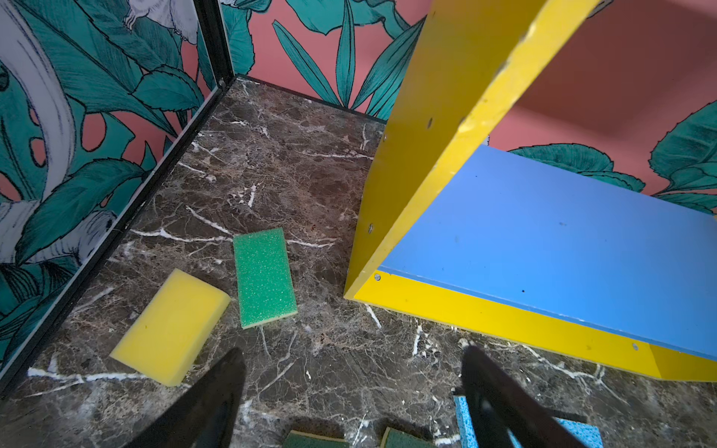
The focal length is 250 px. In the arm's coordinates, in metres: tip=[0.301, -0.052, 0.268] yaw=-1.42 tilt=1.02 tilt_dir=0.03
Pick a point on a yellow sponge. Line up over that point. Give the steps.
Yellow sponge: pixel (160, 346)
Spot straight below the gripper: (306, 374)
Gap right in the image ≈ -0.160 m
Gap up in the image ≈ 0.025 m
Image right, in the arm's axes = (cos(yaw), sin(yaw)) = (cos(-1.42), sin(-1.42)) = (0.150, -0.989)
Image up, in the arm's axes = (-sin(yaw), cos(yaw)) = (0.989, 0.150)
Move = gap right × image right + gap up × image up = -0.160 × (0.150, -0.989) + 0.025 × (0.989, 0.150) = (0.001, 0.162) m
Target = tip + move = (0.301, -0.052) + (0.001, 0.162) = (0.302, 0.110) m
Distance to move = √(0.001² + 0.162²) = 0.162 m
Lined up to begin with (within 0.02 m)? 0.162 ≥ 0.02, so no
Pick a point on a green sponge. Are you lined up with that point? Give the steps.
Green sponge: pixel (267, 301)
Spot straight below the gripper: (306, 374)
Gap right in the image ≈ -0.057 m
Gap up in the image ≈ 0.076 m
Image right, in the arm's axes = (cos(yaw), sin(yaw)) = (cos(-1.42), sin(-1.42)) = (0.150, -0.989)
Image up, in the arm's axes = (-sin(yaw), cos(yaw)) = (0.989, 0.150)
Move = gap right × image right + gap up × image up = -0.057 × (0.150, -0.989) + 0.076 × (0.989, 0.150) = (0.067, 0.068) m
Target = tip + move = (0.301, -0.052) + (0.067, 0.068) = (0.368, 0.016) m
Distance to move = √(0.067² + 0.068²) = 0.095 m
Lined up (within 0.02 m)? 0.095 ≥ 0.02, so no
